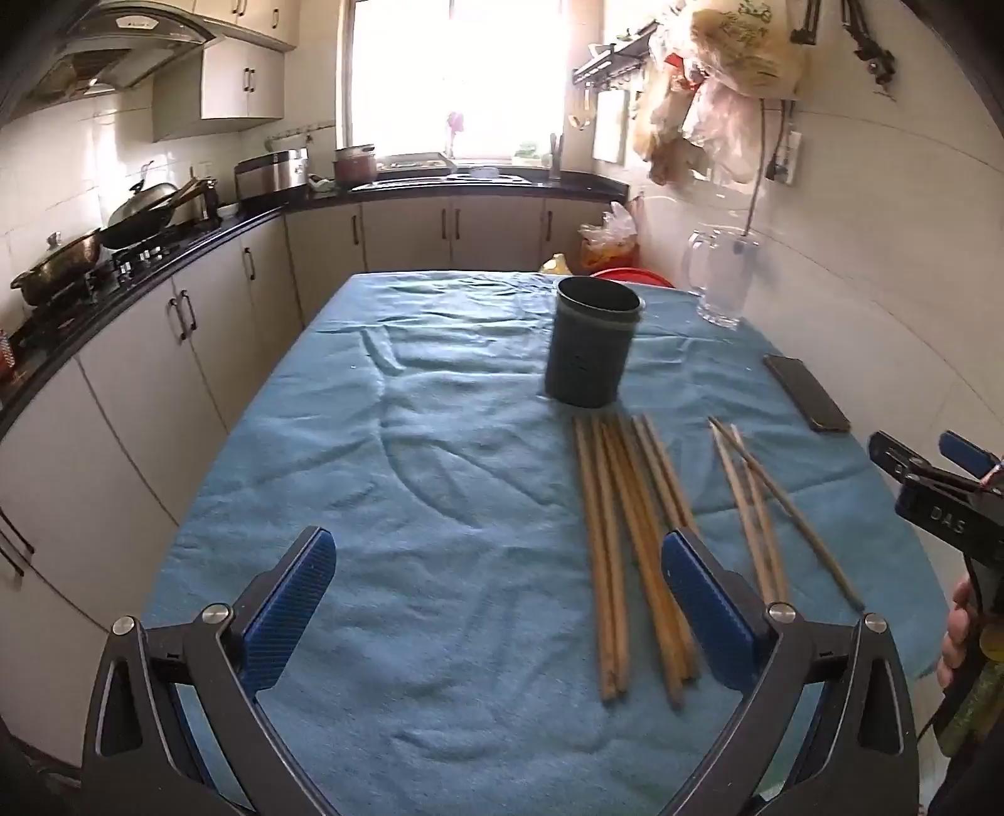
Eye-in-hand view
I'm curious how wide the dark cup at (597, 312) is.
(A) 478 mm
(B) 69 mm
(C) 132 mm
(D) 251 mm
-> (B)
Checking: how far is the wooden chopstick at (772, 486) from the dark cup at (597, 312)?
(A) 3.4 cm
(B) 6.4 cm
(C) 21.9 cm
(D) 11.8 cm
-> (C)
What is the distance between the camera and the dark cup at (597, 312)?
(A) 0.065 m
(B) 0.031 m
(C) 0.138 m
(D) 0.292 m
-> (D)
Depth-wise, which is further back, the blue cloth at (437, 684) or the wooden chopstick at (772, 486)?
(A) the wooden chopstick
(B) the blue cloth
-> (A)
